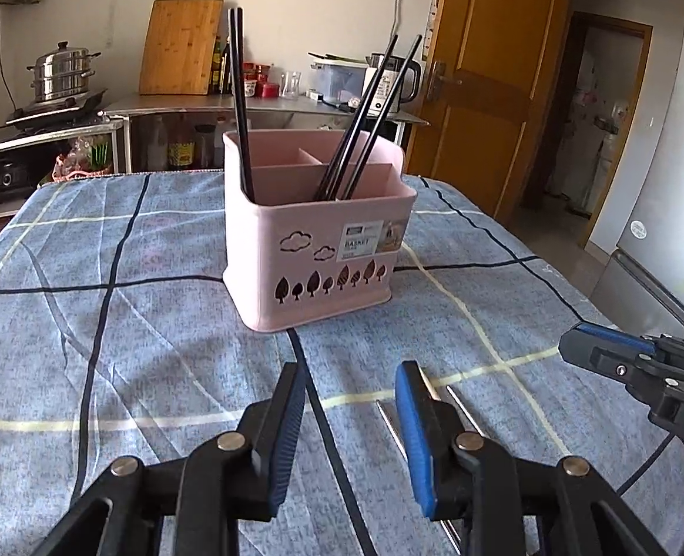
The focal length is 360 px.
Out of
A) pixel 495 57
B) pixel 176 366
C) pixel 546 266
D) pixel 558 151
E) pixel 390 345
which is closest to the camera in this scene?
pixel 176 366

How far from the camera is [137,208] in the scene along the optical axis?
423 millimetres

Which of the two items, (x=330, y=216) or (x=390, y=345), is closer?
(x=330, y=216)

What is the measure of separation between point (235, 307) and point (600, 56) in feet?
12.812

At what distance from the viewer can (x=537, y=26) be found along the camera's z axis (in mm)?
1244

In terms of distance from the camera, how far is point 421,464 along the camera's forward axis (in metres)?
0.072

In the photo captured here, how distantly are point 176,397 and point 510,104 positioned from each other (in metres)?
1.823

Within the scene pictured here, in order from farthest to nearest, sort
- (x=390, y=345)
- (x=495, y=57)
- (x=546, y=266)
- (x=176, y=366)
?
(x=495, y=57) > (x=546, y=266) > (x=390, y=345) > (x=176, y=366)

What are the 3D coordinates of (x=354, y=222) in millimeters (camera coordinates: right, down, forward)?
(9, -42, 274)

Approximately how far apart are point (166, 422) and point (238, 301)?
0.432 ft

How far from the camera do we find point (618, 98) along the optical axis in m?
2.518

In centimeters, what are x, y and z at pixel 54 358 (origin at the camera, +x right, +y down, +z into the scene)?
(-22.3, 6.2, 21.0)

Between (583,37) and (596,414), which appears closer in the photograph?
(596,414)

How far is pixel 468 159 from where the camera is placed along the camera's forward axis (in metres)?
1.605

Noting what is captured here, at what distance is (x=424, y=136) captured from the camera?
1452 millimetres

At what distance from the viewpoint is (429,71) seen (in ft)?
4.222

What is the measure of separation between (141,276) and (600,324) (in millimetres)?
515

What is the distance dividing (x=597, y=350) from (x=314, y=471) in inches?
6.74

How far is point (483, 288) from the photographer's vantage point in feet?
1.270

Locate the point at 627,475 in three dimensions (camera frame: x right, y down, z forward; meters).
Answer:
(0.233, 0.161, 0.192)

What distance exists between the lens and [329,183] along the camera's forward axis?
0.285 m

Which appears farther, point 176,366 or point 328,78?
point 328,78

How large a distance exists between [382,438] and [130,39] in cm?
168.5
